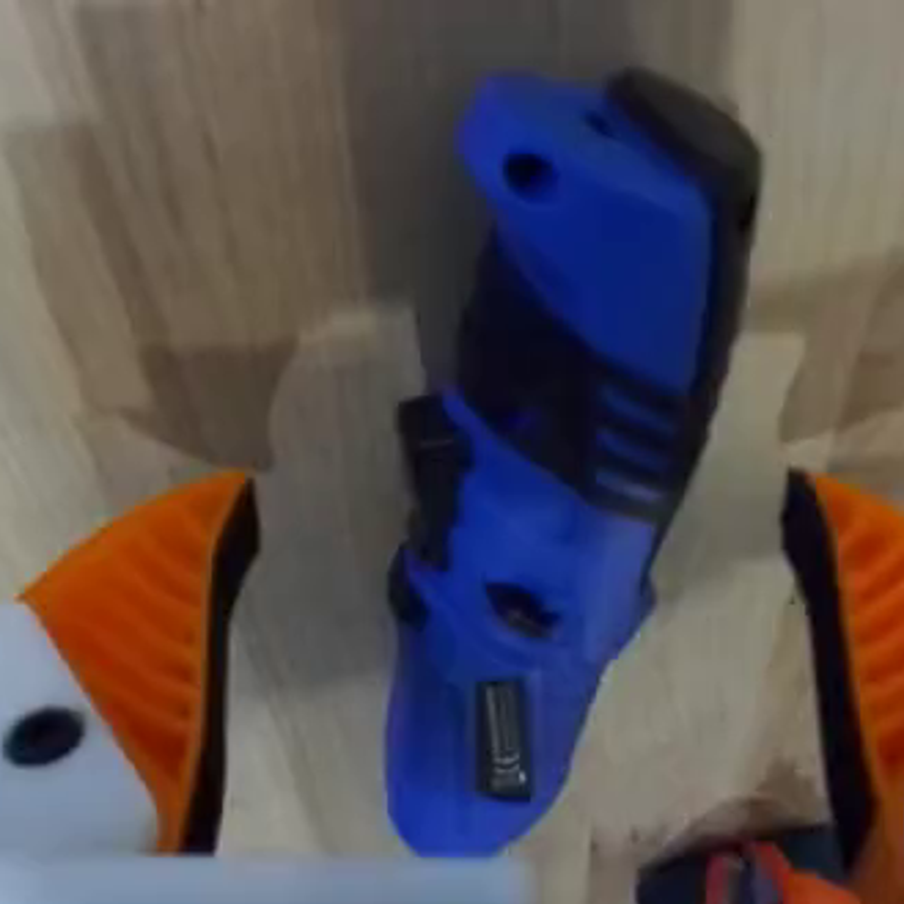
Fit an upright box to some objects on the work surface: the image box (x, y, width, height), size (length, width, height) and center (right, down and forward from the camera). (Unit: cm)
1. blue cordless power tool: [387, 69, 374, 786]; [16.9, 4.6, 4.6]; [1.3, 1.4, 19.0] cm

